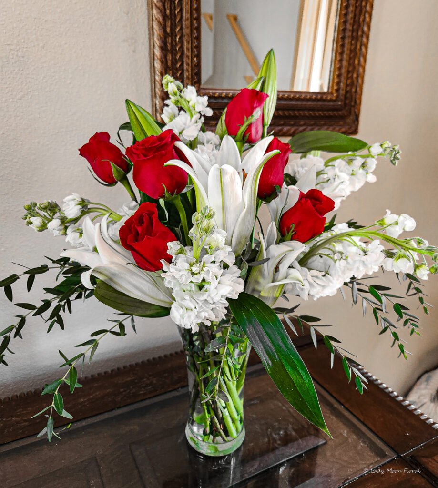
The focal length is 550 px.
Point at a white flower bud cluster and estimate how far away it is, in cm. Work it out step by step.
Position in the image: (201, 276)
Opposite edges: (196, 330), (208, 209)
Size in the image = √((208 − 196)² + (330 − 209)²) = 122 px
Physical size ≈ 15.9 cm
Depth = focal length × physical size / size in the image = 550 × 15.9 / 122 = 71.7 cm
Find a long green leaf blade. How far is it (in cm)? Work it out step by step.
Position in the image: (278, 356)
Opposite edges: (240, 293), (329, 435)
Size in the image = √((329 − 240)² + (435 − 293)²) = 168 px
Physical size ≈ 22.6 cm
Depth = focal length × physical size / size in the image = 550 × 22.6 / 168 = 74.0 cm
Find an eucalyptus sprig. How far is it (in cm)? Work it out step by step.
Position in the image: (74, 374)
Opposite edges: (36, 436), (126, 315)
Size in the image = √((126 − 36)² + (436 − 315)²) = 151 px
Physical size ≈ 21.4 cm
Depth = focal length × physical size / size in the image = 550 × 21.4 / 151 = 77.9 cm
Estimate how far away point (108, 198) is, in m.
1.158
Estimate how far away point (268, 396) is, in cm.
114.7
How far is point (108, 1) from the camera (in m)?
1.028
